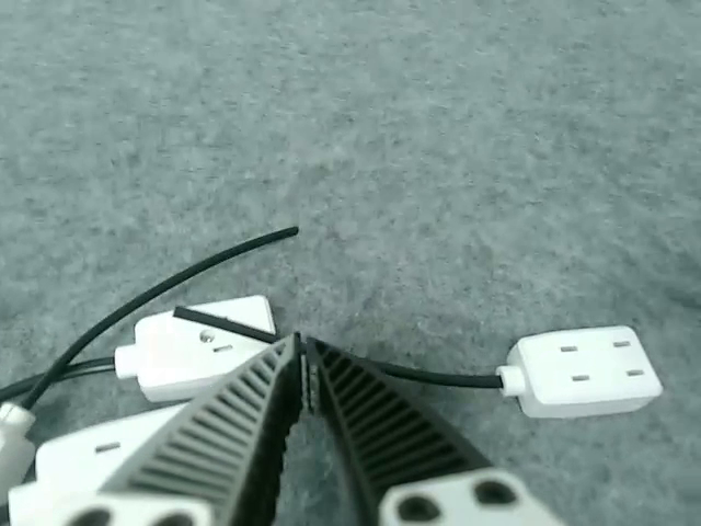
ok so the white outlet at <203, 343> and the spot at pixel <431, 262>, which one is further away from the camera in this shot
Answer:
the spot at pixel <431, 262>
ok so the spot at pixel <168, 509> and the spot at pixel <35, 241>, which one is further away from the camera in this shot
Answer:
the spot at pixel <35, 241>
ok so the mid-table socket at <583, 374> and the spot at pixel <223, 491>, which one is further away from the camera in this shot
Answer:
the mid-table socket at <583, 374>
